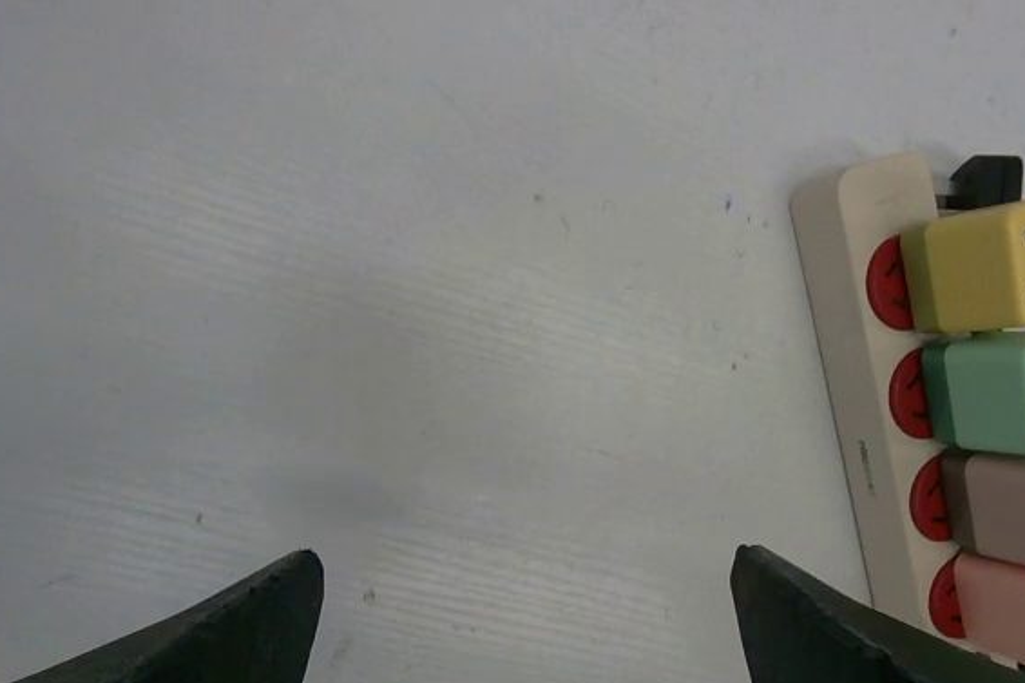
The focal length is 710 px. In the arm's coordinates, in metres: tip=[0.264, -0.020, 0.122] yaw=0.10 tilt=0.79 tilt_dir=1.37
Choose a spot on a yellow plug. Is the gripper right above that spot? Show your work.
Yellow plug: pixel (984, 267)
Going straight down, the gripper lands at: (450, 480)
Gap right in the picture ≈ 0.170 m
Gap up in the picture ≈ 0.074 m
Picture right, in the arm's axes = (cos(yaw), sin(yaw)) = (cos(0.10), sin(0.10)) = (0.995, 0.100)
Picture up, in the arm's axes = (-sin(yaw), cos(yaw)) = (-0.100, 0.995)
Move = gap right × picture right + gap up × picture up = 0.170 × (0.995, 0.100) + 0.074 × (-0.100, 0.995) = (0.162, 0.091) m
Target = tip + move = (0.264, -0.020) + (0.162, 0.091) = (0.426, 0.071) m
Distance to move = √(0.162² + 0.091²) = 0.186 m
Lined up (within 0.02 m)? 0.186 ≥ 0.02, so no
